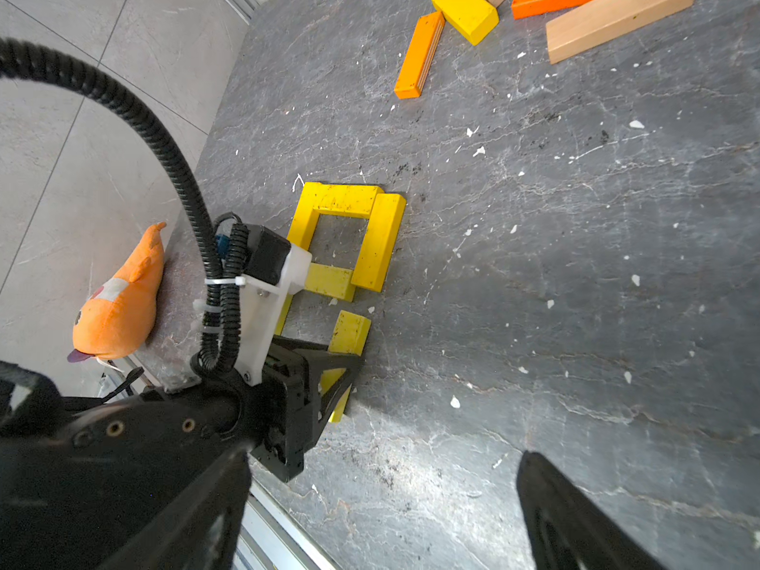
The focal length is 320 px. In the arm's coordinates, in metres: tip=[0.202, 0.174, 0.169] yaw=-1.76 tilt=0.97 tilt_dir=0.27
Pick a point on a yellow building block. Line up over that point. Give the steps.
Yellow building block: pixel (328, 281)
Spot straight below the gripper: (516, 437)
Gap right in the image ≈ -0.166 m
Gap up in the image ≈ 0.134 m
Image right, in the arm's axes = (cos(yaw), sin(yaw)) = (cos(-1.76), sin(-1.76)) = (-0.188, -0.982)
Image up, in the arm's axes = (-sin(yaw), cos(yaw)) = (0.982, -0.188)
Move = gap right × image right + gap up × image up = -0.166 × (-0.188, -0.982) + 0.134 × (0.982, -0.188) = (0.163, 0.138) m
New position = tip + move = (0.202, 0.174) + (0.163, 0.138) = (0.365, 0.312) m
Distance to move = √(0.163² + 0.138²) = 0.214 m
Already lined up (within 0.02 m)? 0.214 ≥ 0.02, so no
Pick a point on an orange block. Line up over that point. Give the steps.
Orange block: pixel (425, 39)
Spot straight below the gripper: (516, 437)
Gap right in the image ≈ -0.040 m
Gap up in the image ≈ 0.366 m
Image right, in the arm's axes = (cos(yaw), sin(yaw)) = (cos(-1.76), sin(-1.76)) = (-0.188, -0.982)
Image up, in the arm's axes = (-sin(yaw), cos(yaw)) = (0.982, -0.188)
Move = gap right × image right + gap up × image up = -0.040 × (-0.188, -0.982) + 0.366 × (0.982, -0.188) = (0.367, -0.030) m
New position = tip + move = (0.202, 0.174) + (0.367, -0.030) = (0.569, 0.144) m
Distance to move = √(0.367² + (-0.030)²) = 0.368 m
Already lined up (within 0.02 m)? 0.368 ≥ 0.02, so no
